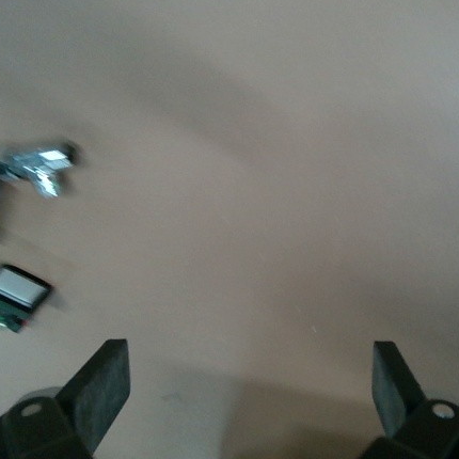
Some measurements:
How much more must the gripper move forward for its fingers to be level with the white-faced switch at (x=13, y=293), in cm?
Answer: Around 18.9 centimetres
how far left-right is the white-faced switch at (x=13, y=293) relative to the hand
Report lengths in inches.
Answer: 8.6 inches to the left
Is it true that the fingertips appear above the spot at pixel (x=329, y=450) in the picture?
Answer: Yes
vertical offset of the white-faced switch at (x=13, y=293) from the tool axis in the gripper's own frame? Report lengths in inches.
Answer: 1.1 inches down
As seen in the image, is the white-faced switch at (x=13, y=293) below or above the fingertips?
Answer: Above
